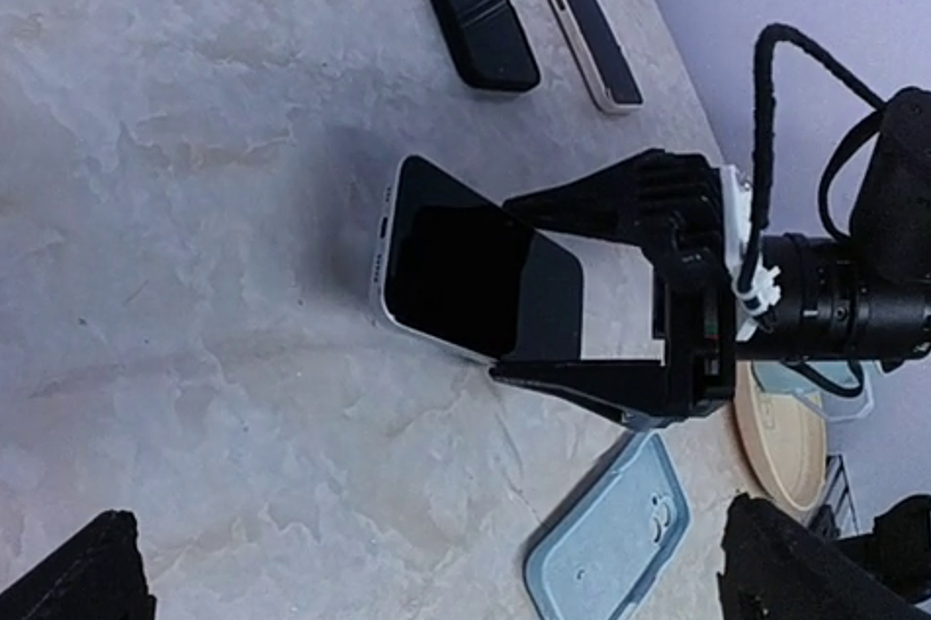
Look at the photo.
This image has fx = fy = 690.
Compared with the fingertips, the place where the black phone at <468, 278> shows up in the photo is higher.
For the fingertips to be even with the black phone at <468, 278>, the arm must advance 0.172 meters.
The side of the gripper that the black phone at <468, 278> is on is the right.
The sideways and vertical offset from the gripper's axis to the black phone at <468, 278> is 0.017 meters right and 0.057 meters down.
